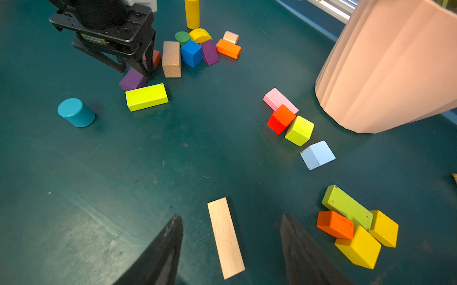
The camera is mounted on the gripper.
A speaker who always confuses left and right asks for 'the left one' of the blue cube at (191,49) and the orange block at (334,224) in this picture. Which do they actually want, the orange block at (334,224) or the blue cube at (191,49)?

The orange block.

Starting above the orange block at (334,224), does the gripper need to move right in the image to reach the blue cube at (191,49)?

No.

When painting this scene from back to front, would the blue cube at (191,49) be painted after the orange block at (334,224)?

No.

With a dark bar growing down from the image's top, would the blue cube at (191,49) stay uncovered longer than the pale wooden plank at (230,258)?

No.

In a depth image where larger numbers mean farther from the camera, which would have the smaller value, the orange block at (334,224) or the blue cube at (191,49)?

The orange block.

